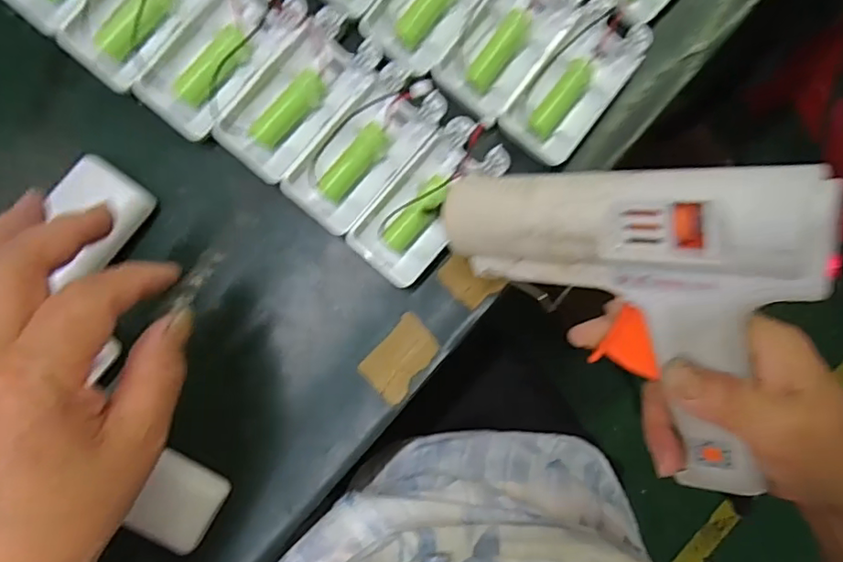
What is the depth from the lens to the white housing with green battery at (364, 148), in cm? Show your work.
Edges: (306, 213), (434, 87)
Physical size across the view: about 10.1 cm
Size in the image = sqrt((434 - 306)^2 + (213 - 87)^2) = 180 px
Focal length: about 560 px
Depth = focal length * physical size / size in the image = 560 * 10.1 / 180 = 31.4 cm
